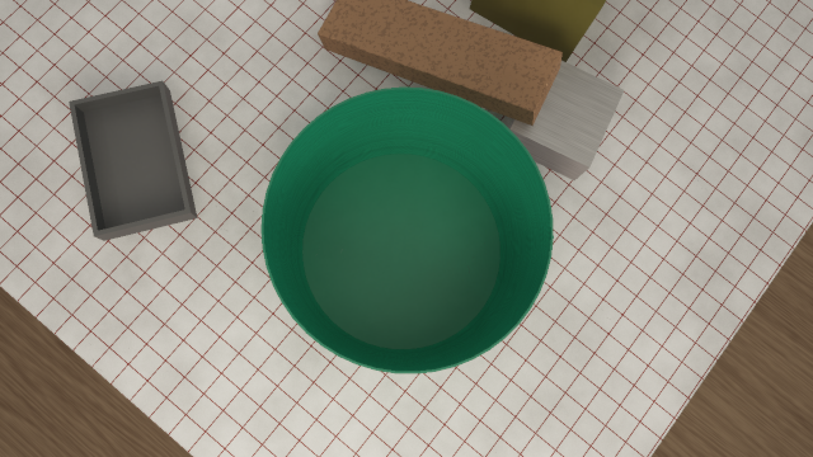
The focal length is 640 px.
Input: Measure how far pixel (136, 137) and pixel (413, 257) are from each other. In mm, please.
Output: 271mm
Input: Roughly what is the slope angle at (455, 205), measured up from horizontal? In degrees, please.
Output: 0 degrees
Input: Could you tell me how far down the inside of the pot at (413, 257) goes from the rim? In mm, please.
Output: 108mm
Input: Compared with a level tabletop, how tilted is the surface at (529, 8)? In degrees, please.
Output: 90 degrees
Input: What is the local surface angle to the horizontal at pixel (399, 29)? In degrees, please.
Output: 13 degrees
